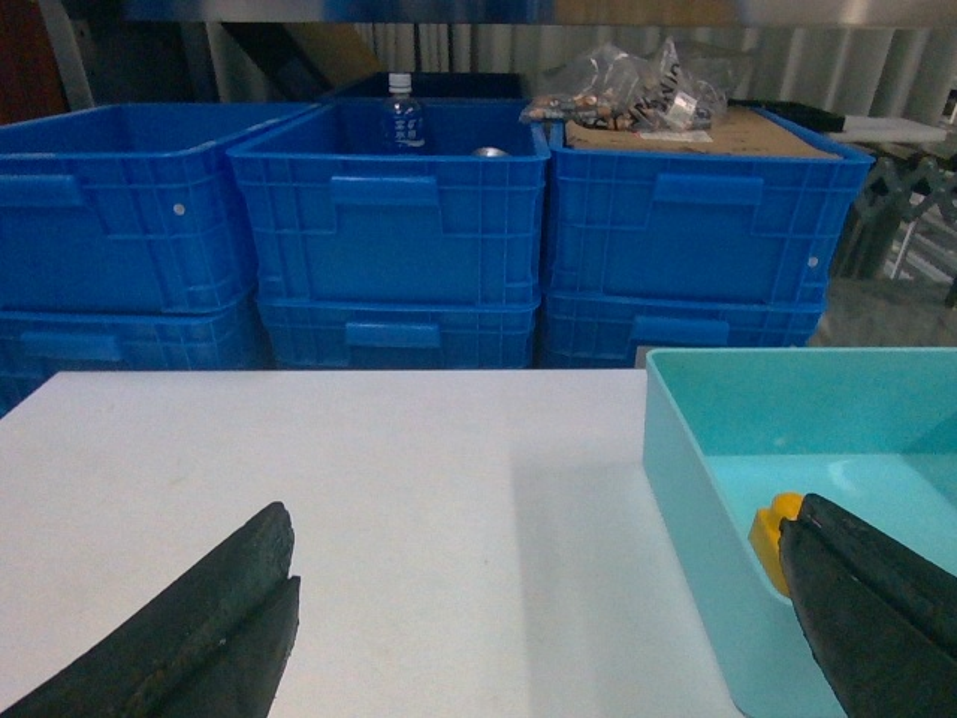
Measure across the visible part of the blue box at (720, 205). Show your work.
Physical size: about 30.7 cm
Edges: (551, 198), (847, 211)
Size in pixels = sqrt((847 - 551)^2 + (211 - 198)^2) = 296 px
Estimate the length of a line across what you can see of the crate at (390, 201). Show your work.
Physical size: about 29.4 cm
Edges: (248, 199), (542, 205)
Size in pixels = sqrt((542 - 248)^2 + (205 - 199)^2) = 294 px
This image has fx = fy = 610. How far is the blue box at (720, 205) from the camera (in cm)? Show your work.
Distance = focal length * physical size / size in pixels = 610 * 30.7 / 296 = 63.3 cm
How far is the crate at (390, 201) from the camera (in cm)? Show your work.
Distance = focal length * physical size / size in pixels = 610 * 29.4 / 294 = 61.0 cm
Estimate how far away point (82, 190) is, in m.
0.552
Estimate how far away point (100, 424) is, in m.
0.548
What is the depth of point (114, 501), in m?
0.464
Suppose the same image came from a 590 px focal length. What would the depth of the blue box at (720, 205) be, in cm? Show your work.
Distance = focal length * physical size / size in pixels = 590 * 30.7 / 296 = 61.2 cm
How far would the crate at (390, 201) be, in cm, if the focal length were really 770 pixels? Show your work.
Distance = focal length * physical size / size in pixels = 770 * 29.4 / 294 = 77.0 cm
